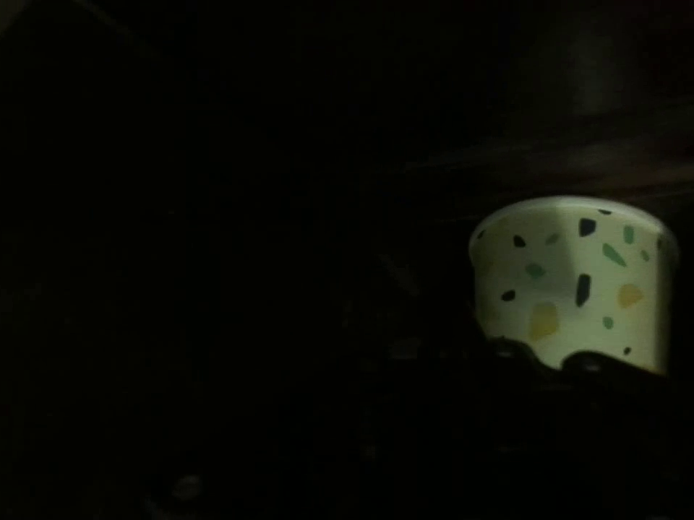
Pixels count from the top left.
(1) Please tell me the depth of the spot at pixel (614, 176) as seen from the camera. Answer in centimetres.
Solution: 20.8 centimeters
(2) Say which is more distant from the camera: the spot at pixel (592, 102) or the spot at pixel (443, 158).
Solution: the spot at pixel (443, 158)
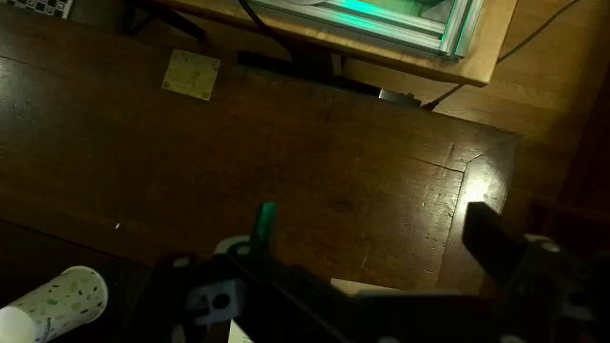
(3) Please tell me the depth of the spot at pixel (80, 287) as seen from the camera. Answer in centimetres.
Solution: 50.1 centimeters
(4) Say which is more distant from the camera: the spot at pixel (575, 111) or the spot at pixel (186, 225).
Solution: the spot at pixel (575, 111)
